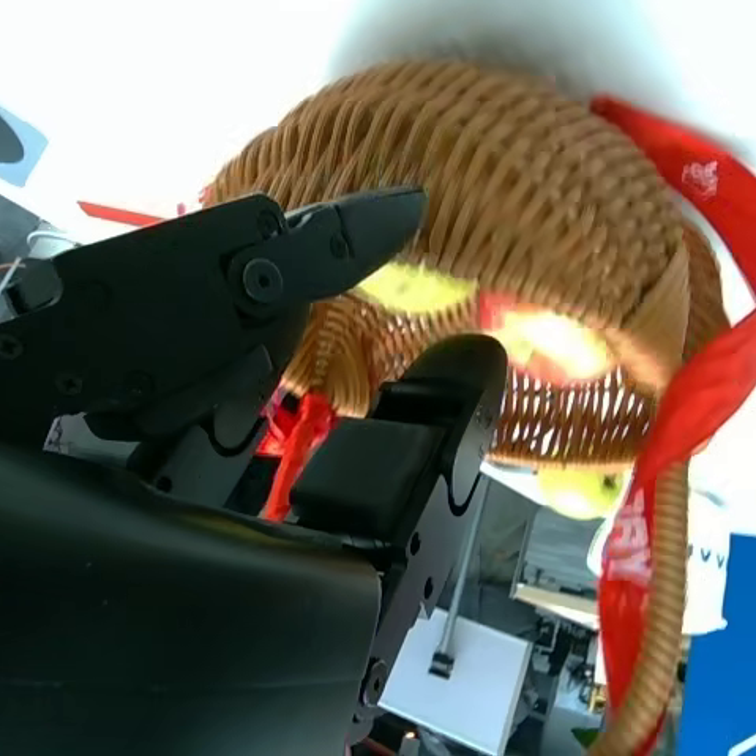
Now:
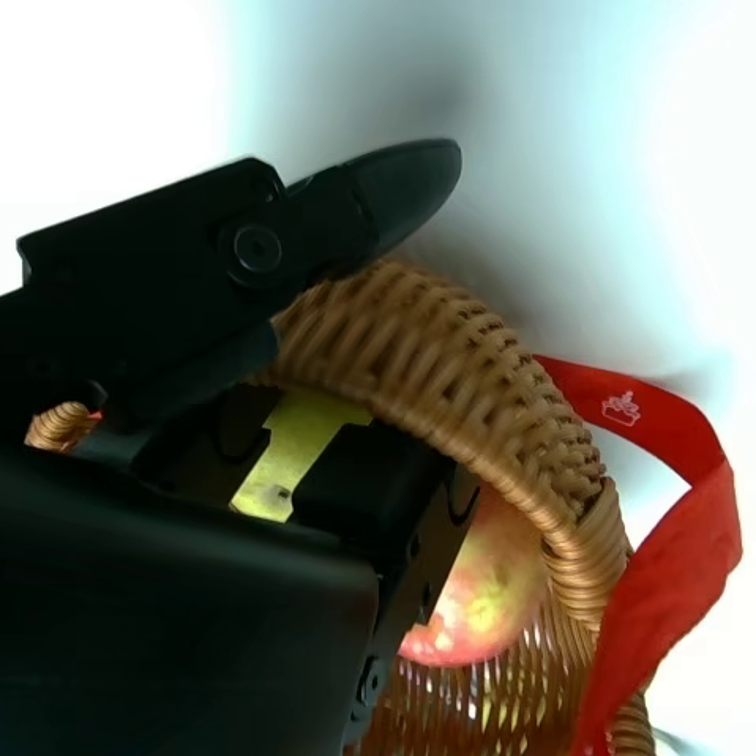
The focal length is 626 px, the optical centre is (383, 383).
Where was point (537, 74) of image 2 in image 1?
out of view
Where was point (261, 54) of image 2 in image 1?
out of view
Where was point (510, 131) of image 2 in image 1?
out of view
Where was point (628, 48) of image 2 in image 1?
out of view
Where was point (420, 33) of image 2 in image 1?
out of view
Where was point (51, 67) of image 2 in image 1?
out of view
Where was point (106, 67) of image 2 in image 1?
out of view
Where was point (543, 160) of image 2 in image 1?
out of view
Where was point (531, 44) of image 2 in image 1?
out of view
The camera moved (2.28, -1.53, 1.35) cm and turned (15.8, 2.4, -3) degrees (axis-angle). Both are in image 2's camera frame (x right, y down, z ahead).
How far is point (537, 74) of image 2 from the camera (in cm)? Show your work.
Same point in image 1: out of view, so can't triangulate
Depth: about 14.2 cm
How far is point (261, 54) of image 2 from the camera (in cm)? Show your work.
Same point in image 1: out of view, so can't triangulate
Depth: about 16.0 cm
